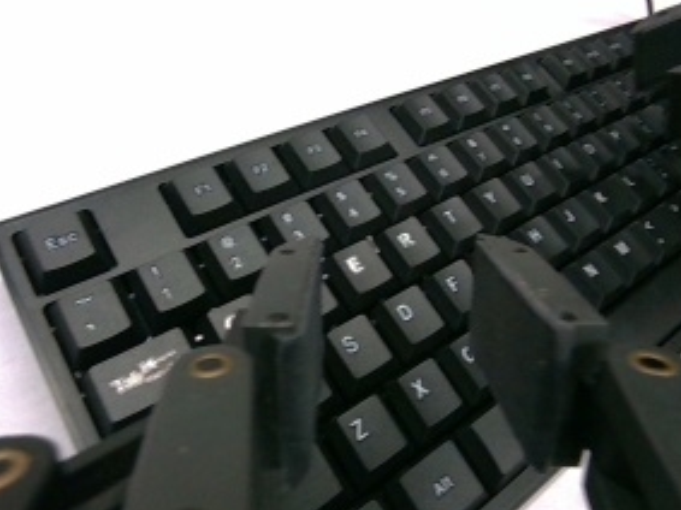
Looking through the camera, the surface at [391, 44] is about 23.9 cm away.
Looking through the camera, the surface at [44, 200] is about 16.0 cm away.
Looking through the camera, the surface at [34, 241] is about 12.9 cm away.
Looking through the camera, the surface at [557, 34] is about 27.6 cm away.
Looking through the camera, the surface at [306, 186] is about 16.1 cm away.
